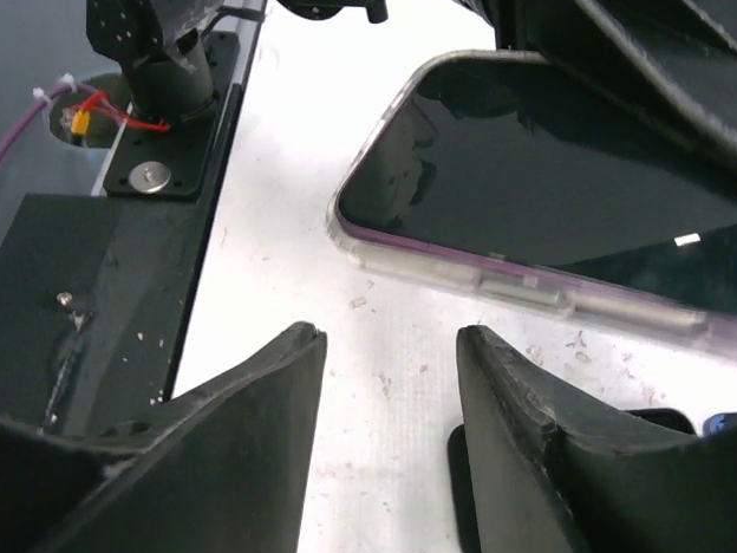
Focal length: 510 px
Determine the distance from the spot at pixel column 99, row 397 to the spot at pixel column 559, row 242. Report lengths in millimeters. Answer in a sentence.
The vector from the spot at pixel column 99, row 397 to the spot at pixel column 559, row 242 has a length of 301 mm.
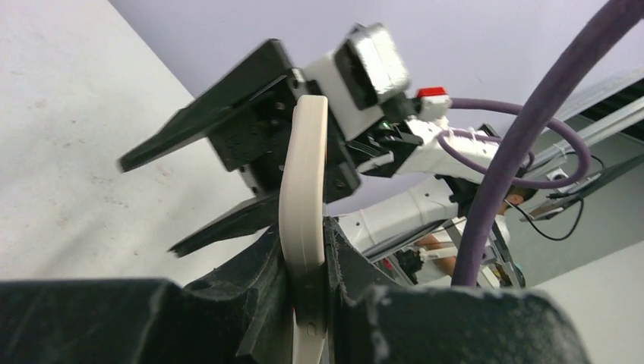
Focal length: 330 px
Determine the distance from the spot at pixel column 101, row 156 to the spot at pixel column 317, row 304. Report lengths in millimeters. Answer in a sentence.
The vector from the spot at pixel column 101, row 156 to the spot at pixel column 317, row 304 has a length of 422 mm.
